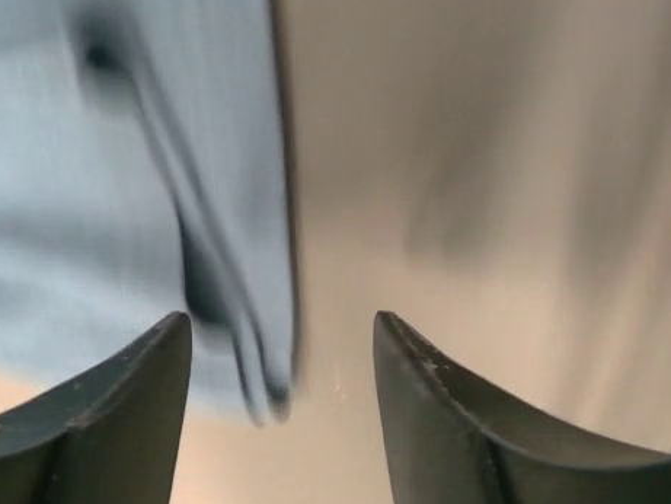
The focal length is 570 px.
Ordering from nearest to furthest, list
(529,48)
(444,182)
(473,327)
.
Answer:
1. (529,48)
2. (444,182)
3. (473,327)

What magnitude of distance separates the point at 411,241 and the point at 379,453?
4.44 inches

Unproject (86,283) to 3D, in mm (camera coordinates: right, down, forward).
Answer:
(-96, 12, 214)

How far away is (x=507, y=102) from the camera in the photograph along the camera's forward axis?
0.436 ft

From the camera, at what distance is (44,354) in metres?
0.258

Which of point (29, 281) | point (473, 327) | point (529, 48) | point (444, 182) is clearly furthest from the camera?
point (29, 281)

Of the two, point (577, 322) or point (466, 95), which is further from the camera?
point (577, 322)

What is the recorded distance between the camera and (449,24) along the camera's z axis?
12.5 centimetres

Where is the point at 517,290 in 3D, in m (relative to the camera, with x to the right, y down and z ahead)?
(0.052, 0.011, 0.166)

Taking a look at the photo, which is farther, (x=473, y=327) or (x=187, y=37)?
(x=473, y=327)

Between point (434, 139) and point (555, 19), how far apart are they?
0.037 m

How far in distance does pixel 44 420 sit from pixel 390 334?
0.074 metres

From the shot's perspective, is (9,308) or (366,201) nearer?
(366,201)

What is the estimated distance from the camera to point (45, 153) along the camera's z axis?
0.177 m

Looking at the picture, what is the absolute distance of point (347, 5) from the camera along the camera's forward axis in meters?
0.127

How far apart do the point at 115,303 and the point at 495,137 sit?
6.08 inches

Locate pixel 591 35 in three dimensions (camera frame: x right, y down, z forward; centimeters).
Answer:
(5.3, -4.5, 12.0)

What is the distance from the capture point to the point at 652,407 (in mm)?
182

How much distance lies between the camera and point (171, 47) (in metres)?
0.143

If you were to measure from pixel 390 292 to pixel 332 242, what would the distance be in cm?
2.4

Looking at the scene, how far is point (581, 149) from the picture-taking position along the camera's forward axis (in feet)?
0.445

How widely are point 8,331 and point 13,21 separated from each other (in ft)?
0.516

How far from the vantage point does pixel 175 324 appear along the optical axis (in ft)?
0.423
